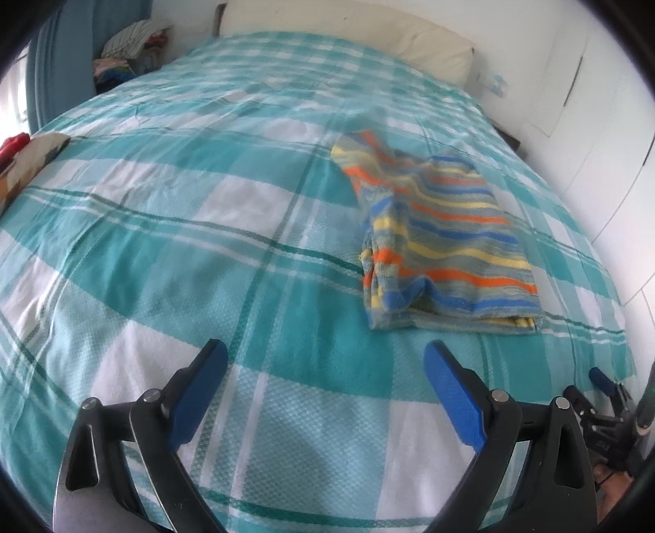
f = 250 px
line length the teal checked bedspread near (204, 229) to the point at (192, 449) ... 16 cm
sensor-to-teal checked bedspread near (204, 229) distance ... 18 cm
closest between the small striped garment near (442, 237) and the point at (350, 119) ... the small striped garment near (442, 237)
deeper object, the point at (347, 218) vs the point at (192, 449) ... the point at (347, 218)
the point at (267, 94) camera distance ... 45 cm
the point at (189, 362) depth estimate ... 12 cm
